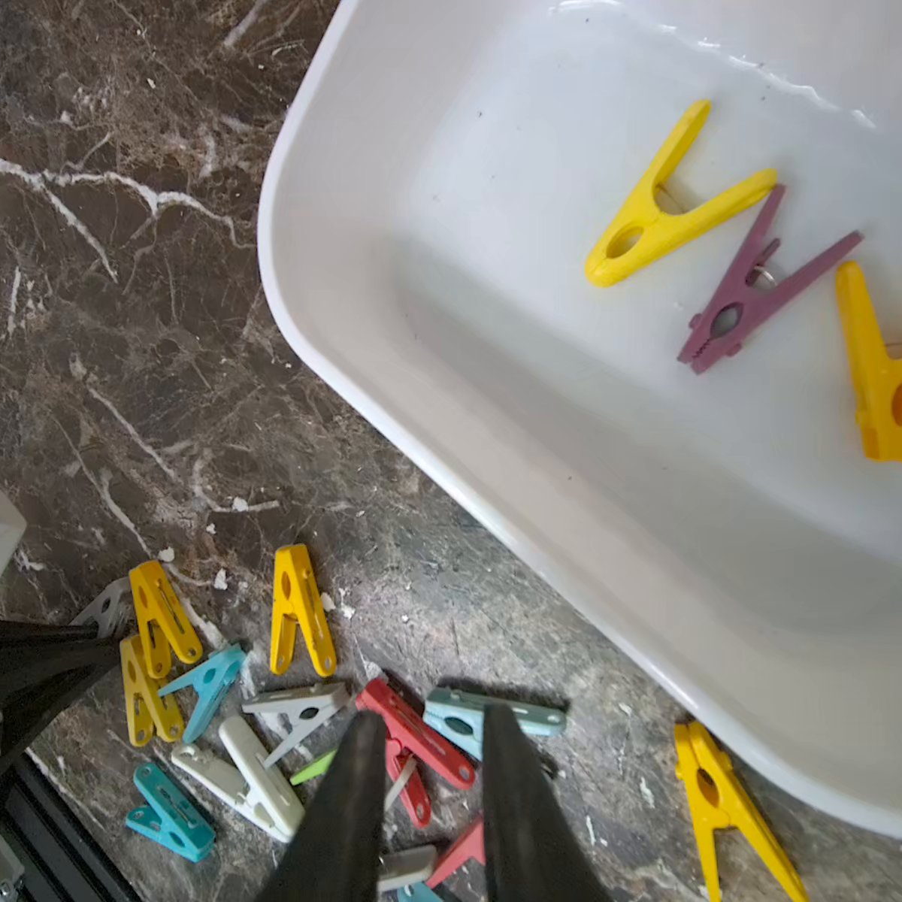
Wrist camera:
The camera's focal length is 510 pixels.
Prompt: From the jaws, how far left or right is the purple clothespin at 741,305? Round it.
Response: Roughly 10 centimeters to the right.

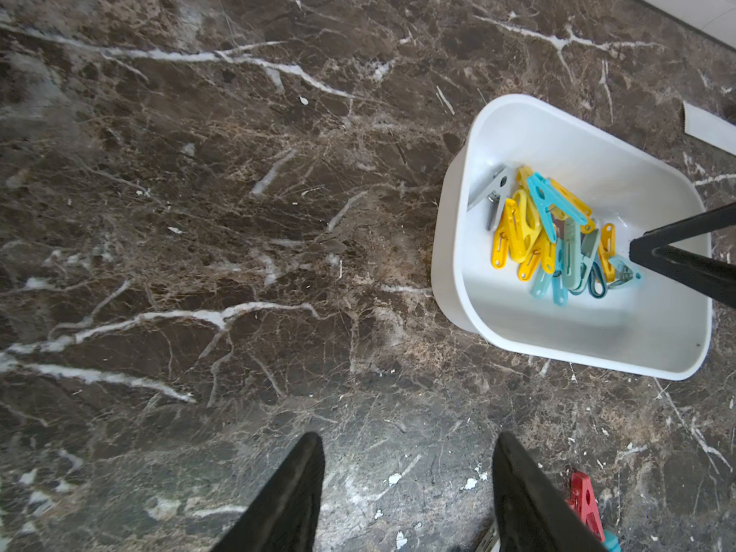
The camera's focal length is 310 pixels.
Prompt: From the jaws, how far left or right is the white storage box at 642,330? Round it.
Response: Roughly 23 centimeters to the right.

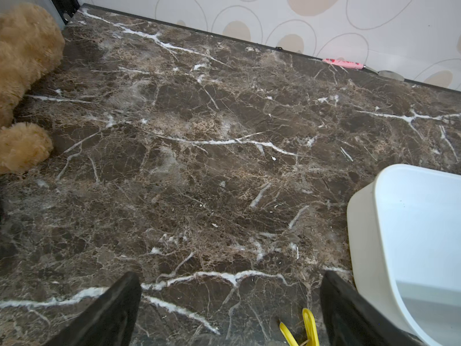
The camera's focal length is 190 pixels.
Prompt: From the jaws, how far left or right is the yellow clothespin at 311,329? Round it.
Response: Roughly 8 centimeters to the right.

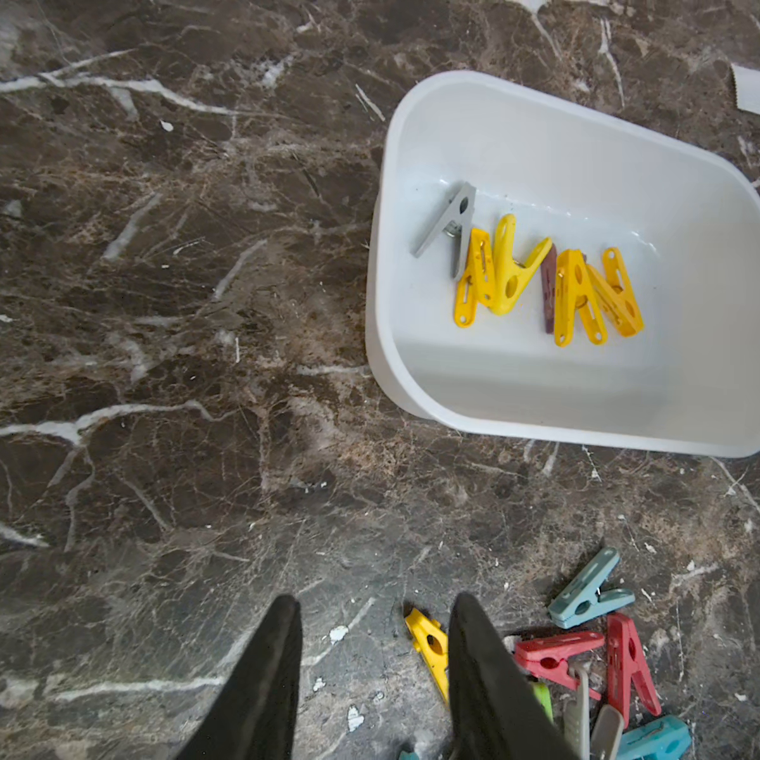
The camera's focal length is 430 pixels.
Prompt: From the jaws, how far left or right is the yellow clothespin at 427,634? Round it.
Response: Roughly 3 centimeters to the right.

